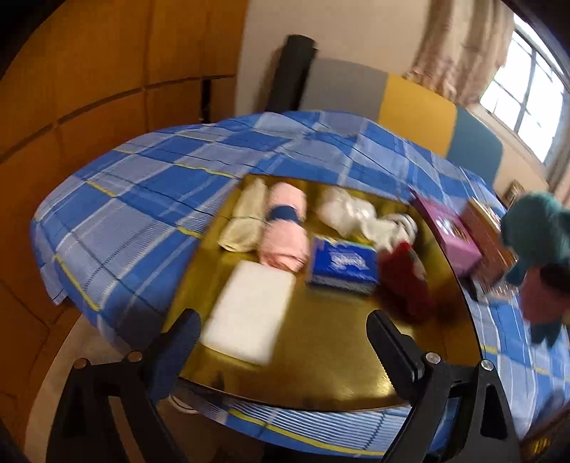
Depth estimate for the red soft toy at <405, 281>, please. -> About 21.1 centimeters.
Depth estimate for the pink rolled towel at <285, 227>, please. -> About 23.6 centimeters.
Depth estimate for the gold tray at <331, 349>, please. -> About 18.5 centimeters.
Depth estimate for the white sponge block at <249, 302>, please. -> About 19.3 centimeters.
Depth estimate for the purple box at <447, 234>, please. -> About 24.9 centimeters.
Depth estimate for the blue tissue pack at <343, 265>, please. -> About 22.0 centimeters.
